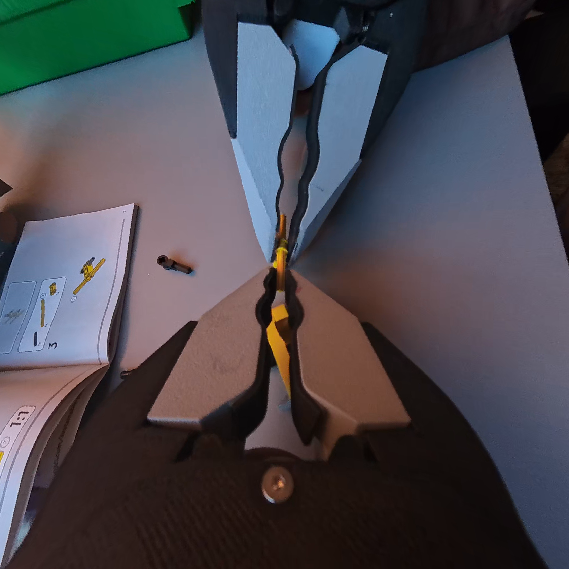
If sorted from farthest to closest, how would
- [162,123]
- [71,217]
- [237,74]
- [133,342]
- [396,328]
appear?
[162,123], [71,217], [133,342], [396,328], [237,74]

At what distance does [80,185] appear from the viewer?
0.763 feet

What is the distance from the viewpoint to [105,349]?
167mm

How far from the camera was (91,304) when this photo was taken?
184 millimetres

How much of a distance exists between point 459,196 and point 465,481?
16.4 centimetres

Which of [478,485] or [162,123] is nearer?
[478,485]

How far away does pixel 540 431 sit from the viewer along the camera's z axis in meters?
0.123

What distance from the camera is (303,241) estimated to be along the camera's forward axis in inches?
5.86

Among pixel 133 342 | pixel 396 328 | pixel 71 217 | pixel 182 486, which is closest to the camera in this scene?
pixel 182 486

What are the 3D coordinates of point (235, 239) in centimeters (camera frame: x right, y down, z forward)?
(-3.4, -3.0, 18.7)

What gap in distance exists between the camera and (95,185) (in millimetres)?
229

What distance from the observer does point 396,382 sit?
0.240ft

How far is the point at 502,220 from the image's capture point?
0.159 metres

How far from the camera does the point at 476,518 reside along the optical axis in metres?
0.048

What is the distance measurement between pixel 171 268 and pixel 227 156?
0.324 feet

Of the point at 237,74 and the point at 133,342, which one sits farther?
the point at 133,342

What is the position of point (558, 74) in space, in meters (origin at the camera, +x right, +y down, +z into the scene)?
(0.223, -0.170, 0.233)

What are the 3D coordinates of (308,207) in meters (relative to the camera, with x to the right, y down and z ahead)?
(0.012, -0.038, 0.139)

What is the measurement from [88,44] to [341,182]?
0.310 m

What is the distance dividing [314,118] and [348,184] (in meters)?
0.064

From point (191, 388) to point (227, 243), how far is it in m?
0.130

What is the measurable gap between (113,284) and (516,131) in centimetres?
28.2
